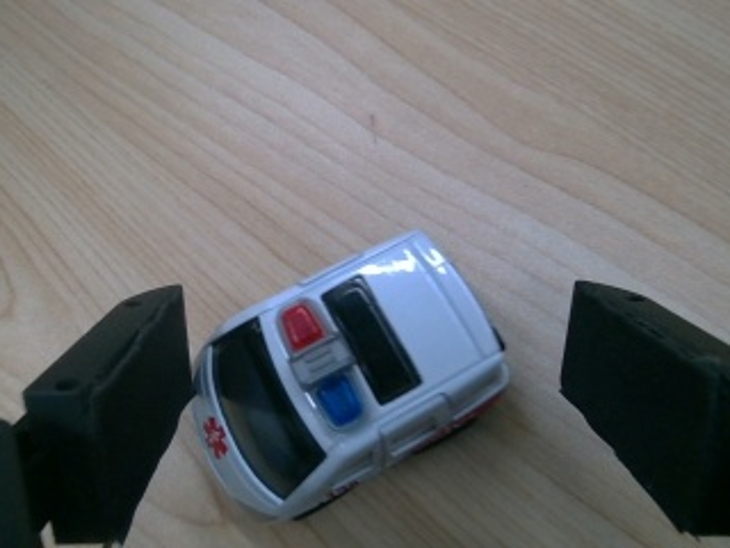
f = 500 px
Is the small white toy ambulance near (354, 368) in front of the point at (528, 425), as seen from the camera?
Yes.

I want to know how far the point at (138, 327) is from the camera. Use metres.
0.073 m.

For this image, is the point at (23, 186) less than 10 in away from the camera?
Yes.

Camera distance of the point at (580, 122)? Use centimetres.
14.4 cm.

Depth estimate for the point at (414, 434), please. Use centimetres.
9.2 cm.

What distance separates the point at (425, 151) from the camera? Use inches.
5.5 in.

